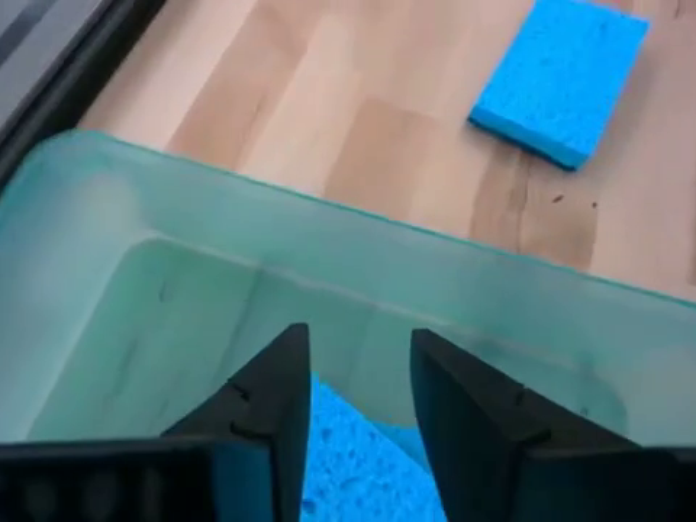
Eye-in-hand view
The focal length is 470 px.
Operator: Now determine: the translucent green tray at [218, 290] or the blue sponge at [354, 453], which is farther from the camera?
Robot: the translucent green tray
Operator: Now determine: the spot at pixel [413, 476] or the spot at pixel [558, 286], which is farther from the camera?
Robot: the spot at pixel [558, 286]
Operator: the spot at pixel [110, 237] further than 20 inches from cam
(Y/N)
Robot: N
Operator: Compute the depth of the spot at pixel [312, 206] in camera coordinates.
Robot: approximately 8.9 inches
Operator: Estimate depth: the spot at pixel [38, 318].
Robot: approximately 7.8 inches
Operator: Say the depth of the spot at pixel [210, 280].
Robot: approximately 8.2 inches
Operator: Looking at this photo, what's the depth of the spot at pixel [63, 179]?
Robot: approximately 8.9 inches
